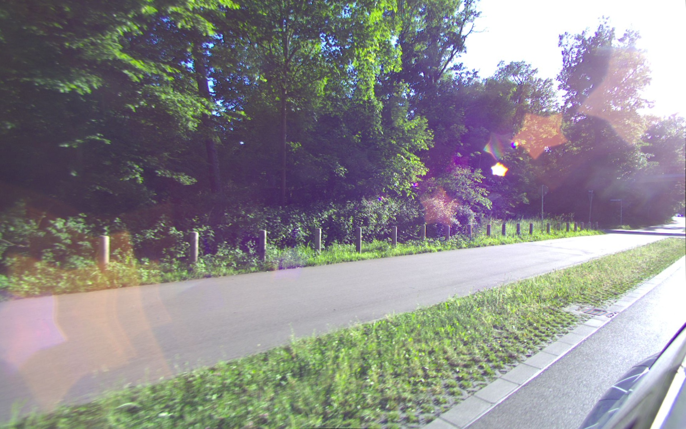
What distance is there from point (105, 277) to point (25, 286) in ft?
3.53

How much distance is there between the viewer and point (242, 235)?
927cm

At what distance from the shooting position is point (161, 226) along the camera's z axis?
8.52 m

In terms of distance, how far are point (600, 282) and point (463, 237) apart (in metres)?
7.26

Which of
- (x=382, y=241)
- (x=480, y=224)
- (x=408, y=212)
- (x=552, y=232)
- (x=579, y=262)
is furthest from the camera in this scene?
(x=552, y=232)

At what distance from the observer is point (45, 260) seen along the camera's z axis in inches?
256

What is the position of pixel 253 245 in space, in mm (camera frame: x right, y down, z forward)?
(-2241, 875, 9350)

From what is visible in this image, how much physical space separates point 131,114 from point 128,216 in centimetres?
244

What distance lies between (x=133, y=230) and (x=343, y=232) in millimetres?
5782

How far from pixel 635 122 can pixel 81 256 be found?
160ft

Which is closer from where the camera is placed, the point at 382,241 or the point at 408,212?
the point at 382,241

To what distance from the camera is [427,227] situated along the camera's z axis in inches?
552

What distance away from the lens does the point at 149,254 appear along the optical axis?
782 centimetres

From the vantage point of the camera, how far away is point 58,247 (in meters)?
6.75

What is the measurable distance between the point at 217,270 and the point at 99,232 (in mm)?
2488

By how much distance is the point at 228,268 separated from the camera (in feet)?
25.7

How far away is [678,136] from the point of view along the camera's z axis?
2172 inches

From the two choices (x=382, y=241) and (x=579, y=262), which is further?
(x=382, y=241)

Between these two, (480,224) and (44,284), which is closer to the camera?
(44,284)

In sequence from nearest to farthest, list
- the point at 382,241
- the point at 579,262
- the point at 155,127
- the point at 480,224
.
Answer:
the point at 155,127
the point at 579,262
the point at 382,241
the point at 480,224

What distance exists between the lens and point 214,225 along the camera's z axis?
9332mm

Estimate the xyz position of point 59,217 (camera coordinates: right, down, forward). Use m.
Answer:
(-5.48, 0.13, 6.96)

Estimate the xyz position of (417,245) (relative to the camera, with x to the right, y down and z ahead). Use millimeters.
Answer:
(2742, 1176, 12361)
